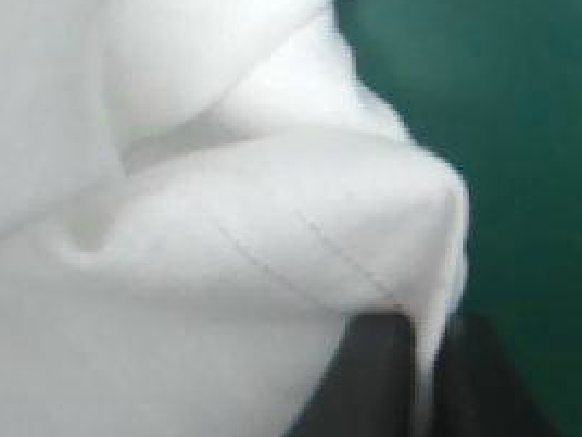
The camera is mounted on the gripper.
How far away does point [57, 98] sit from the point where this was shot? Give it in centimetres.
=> 13.1
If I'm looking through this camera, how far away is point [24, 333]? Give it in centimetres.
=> 13.4
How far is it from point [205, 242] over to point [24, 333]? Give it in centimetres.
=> 2.4
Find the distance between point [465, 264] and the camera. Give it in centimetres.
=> 13.4
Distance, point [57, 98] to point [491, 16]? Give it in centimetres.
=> 5.3
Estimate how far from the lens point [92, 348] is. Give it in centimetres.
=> 13.4
